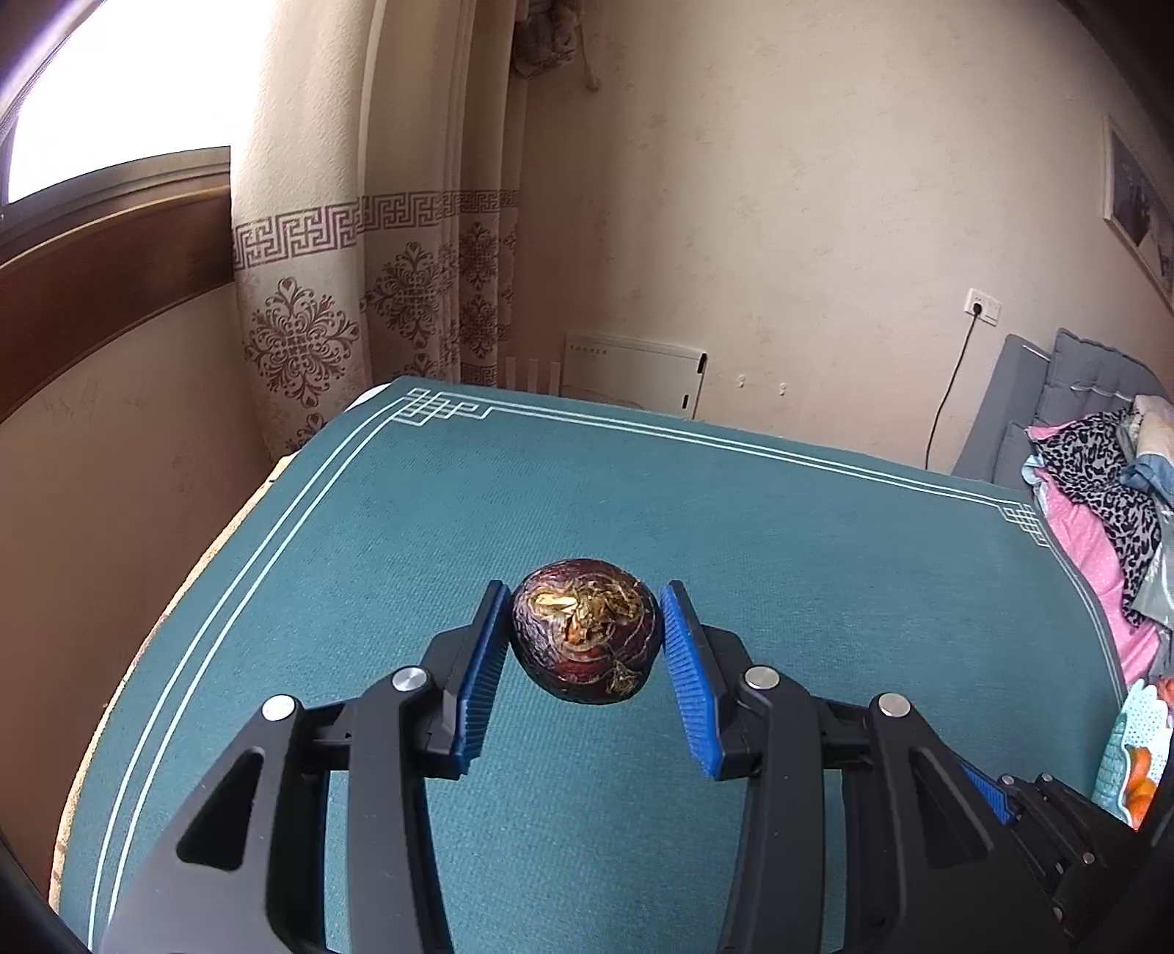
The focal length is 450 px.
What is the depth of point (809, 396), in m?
1.293
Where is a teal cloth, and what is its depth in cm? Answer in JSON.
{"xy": [858, 574], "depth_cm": 26.5}
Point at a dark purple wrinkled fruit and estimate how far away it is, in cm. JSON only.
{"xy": [588, 630], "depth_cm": 10.2}
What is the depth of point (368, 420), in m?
0.335
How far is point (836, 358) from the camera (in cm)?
120.5
